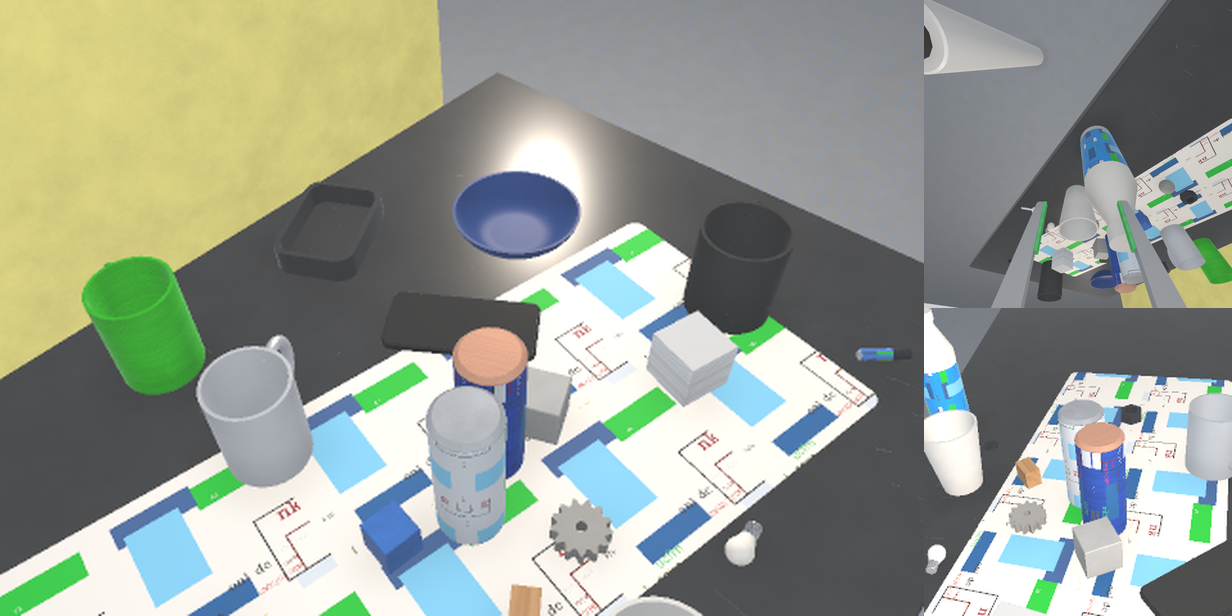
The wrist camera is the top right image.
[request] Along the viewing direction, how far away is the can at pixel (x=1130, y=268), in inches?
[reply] 12.9
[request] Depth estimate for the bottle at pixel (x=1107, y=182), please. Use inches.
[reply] 6.1
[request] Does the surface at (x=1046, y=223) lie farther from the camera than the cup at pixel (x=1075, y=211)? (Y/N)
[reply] Y
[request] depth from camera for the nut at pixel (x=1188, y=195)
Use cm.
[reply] 36.5
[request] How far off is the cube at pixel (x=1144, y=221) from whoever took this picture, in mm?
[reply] 393
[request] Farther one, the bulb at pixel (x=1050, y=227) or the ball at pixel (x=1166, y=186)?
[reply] bulb
